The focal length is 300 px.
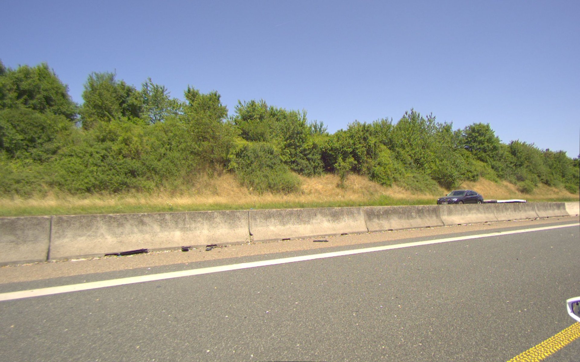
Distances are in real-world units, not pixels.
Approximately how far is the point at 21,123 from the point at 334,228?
28.0 m

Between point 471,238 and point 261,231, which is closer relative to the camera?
point 261,231

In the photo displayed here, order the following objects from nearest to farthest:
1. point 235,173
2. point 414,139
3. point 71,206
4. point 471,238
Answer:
point 471,238 → point 71,206 → point 235,173 → point 414,139

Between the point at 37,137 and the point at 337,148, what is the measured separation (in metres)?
31.1

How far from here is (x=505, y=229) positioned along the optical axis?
10.2 meters

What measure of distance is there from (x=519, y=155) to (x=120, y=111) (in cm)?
8268

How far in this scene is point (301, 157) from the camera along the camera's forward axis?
38274mm

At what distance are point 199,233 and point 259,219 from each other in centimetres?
156

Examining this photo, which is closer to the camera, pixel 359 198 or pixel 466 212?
pixel 466 212

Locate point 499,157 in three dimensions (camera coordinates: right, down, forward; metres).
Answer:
(47.70, -5.59, 68.50)

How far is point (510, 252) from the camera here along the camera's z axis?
671cm

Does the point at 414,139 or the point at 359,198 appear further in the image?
the point at 414,139

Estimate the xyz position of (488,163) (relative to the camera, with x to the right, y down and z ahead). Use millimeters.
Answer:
(44248, -4228, 66990)

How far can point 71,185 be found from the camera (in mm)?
22729

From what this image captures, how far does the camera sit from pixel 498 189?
59.1 m

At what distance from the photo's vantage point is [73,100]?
31796 millimetres

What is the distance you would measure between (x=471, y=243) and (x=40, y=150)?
3001 cm

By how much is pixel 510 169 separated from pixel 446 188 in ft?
105

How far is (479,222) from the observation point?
12.2m

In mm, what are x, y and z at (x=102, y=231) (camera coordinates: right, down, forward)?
(-3850, 952, 6030)

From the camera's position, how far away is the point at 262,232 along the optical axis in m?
7.73

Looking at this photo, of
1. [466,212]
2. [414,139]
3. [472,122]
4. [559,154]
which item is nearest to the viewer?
[466,212]

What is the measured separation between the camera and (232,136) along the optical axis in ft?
116
